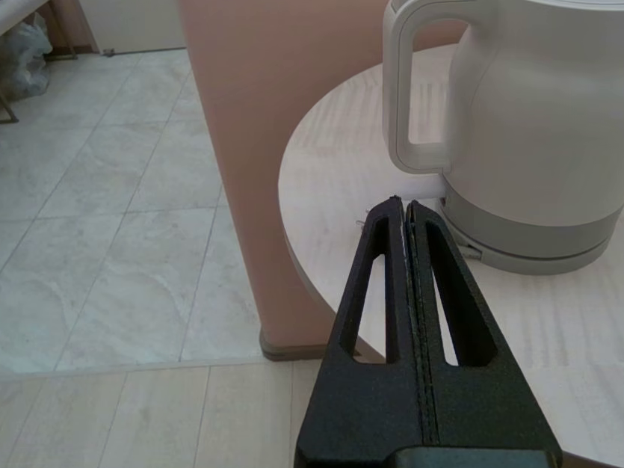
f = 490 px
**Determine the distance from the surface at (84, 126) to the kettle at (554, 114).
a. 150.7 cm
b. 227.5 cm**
b. 227.5 cm

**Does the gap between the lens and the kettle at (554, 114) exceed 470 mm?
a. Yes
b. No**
b. No

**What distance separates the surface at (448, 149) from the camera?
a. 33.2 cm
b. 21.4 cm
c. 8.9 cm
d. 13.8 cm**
a. 33.2 cm

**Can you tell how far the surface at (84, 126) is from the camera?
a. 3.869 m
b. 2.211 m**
b. 2.211 m

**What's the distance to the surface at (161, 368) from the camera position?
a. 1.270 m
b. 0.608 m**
a. 1.270 m

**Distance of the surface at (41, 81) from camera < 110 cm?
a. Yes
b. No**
b. No

